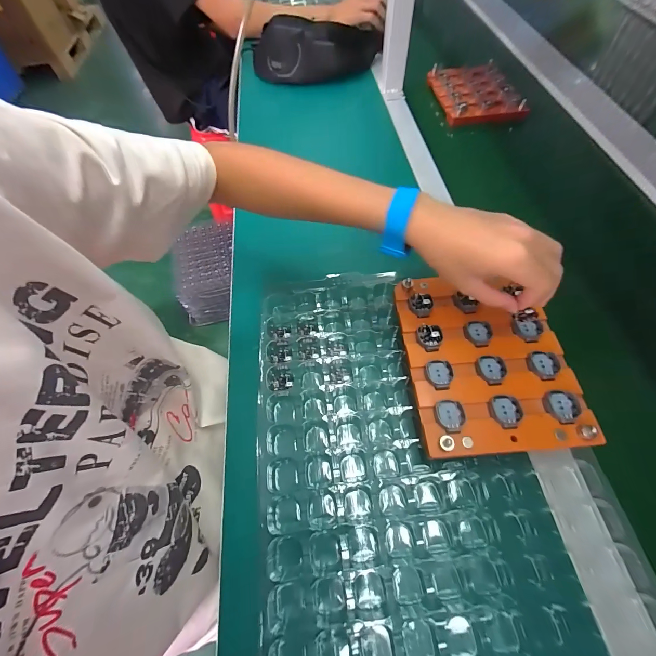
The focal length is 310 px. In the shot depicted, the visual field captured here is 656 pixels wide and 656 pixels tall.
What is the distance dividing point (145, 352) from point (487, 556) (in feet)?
1.151

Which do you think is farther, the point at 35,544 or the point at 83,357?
the point at 83,357

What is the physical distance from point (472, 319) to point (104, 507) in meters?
0.364

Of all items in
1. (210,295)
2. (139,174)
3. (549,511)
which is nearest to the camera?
(139,174)

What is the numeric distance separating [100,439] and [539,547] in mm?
361

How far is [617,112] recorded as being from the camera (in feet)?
1.986

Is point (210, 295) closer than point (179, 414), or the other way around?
point (179, 414)

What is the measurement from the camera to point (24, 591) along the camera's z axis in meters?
0.183

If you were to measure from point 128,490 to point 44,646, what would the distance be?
0.287 ft

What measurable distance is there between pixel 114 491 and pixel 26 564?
0.188 feet

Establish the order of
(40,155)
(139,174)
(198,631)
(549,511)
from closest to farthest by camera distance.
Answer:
(40,155) < (139,174) < (549,511) < (198,631)

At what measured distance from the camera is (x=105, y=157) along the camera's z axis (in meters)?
0.212

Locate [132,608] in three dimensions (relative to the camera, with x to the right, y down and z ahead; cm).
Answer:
(-15.3, 21.9, 24.1)

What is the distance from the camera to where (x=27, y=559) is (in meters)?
0.185

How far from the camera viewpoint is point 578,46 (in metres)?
1.218

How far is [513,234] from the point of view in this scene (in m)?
0.239

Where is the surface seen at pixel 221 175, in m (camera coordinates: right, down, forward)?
(-0.104, -0.148, 0.301)

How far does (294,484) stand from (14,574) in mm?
190

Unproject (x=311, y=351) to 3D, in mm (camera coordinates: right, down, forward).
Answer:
(-19, 27, 366)

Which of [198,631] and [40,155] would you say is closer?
[40,155]

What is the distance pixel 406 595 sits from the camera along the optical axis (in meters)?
0.258

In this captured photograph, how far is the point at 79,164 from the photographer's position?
19.9 centimetres

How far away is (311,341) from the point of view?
37.3cm
